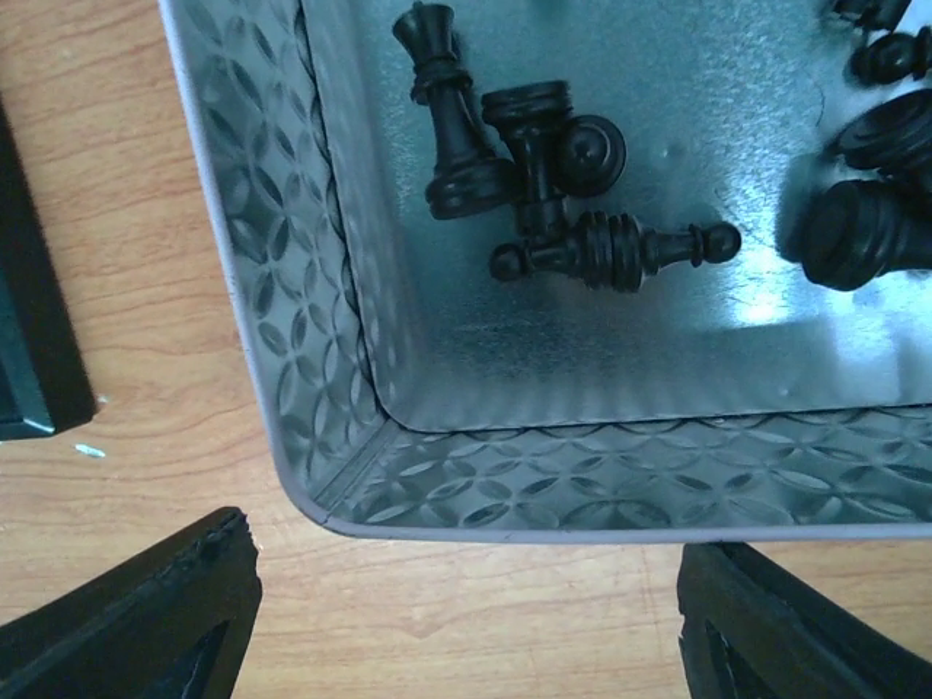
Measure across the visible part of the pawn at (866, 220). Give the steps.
Physical size ≈ 1.9 cm
Opposite edges: (866, 181), (866, 283)
Apparent size = 283 − 181 = 102 px
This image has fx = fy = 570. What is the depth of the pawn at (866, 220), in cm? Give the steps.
Distance = focal length × physical size / apparent size = 570 × 1.9 / 102 = 10.6 cm
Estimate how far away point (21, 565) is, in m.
0.19
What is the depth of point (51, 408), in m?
0.15
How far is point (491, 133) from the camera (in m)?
0.12
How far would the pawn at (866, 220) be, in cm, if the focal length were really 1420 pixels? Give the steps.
Distance = focal length × physical size / apparent size = 1420 × 1.9 / 102 = 26.5 cm
